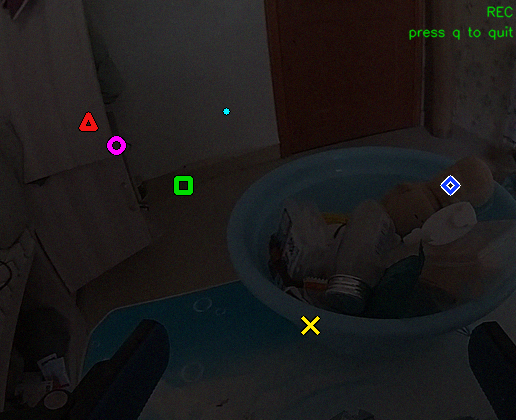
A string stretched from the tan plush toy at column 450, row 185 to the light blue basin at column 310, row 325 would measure 6.6 inches.
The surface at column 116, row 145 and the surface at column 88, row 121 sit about 4.2 inches from each other.
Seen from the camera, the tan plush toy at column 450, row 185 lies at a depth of 10.3 inches.
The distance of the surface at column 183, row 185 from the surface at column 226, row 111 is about 15.6 inches.
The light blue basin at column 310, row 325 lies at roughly 7.8 inches from the camera.
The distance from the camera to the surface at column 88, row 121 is 30.2 inches.
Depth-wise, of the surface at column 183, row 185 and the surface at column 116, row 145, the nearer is the surface at column 116, row 145.
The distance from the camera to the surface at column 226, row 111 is 62.9 inches.
